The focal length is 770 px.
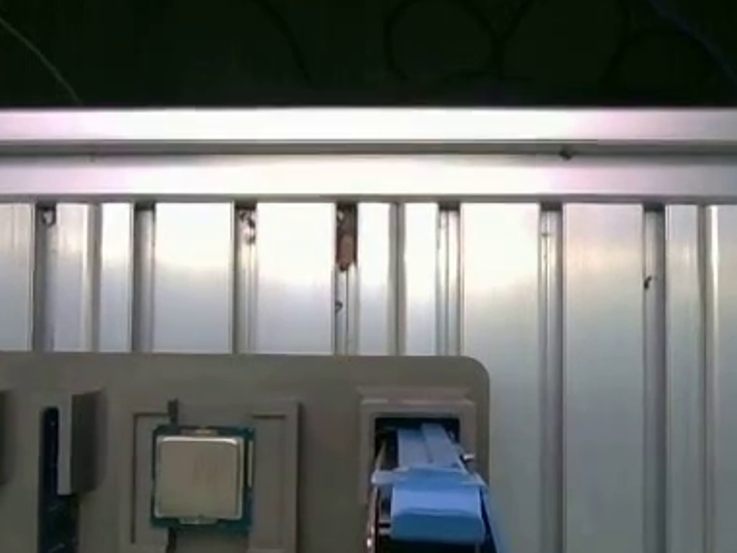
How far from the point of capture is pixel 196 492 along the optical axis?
0.274 metres

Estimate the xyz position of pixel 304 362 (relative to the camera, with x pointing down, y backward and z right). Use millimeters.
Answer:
(33, -290, -24)

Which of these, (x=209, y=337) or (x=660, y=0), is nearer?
(x=209, y=337)

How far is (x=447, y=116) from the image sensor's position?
304 mm

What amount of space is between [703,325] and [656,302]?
2.0 cm

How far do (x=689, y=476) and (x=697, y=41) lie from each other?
3.333 feet

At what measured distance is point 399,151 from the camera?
12.02 inches

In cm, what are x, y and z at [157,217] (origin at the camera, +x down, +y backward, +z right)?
(-2.3, -30.6, -8.3)

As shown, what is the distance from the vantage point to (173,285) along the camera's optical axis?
302 millimetres

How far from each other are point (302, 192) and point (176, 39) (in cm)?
96.9

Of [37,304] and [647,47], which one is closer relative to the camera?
[37,304]

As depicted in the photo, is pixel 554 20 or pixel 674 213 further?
pixel 554 20

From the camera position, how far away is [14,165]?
309 millimetres

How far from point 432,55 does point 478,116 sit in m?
0.893

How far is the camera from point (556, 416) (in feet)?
0.964

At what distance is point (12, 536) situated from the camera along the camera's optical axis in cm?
28.8

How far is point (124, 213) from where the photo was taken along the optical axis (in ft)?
1.003
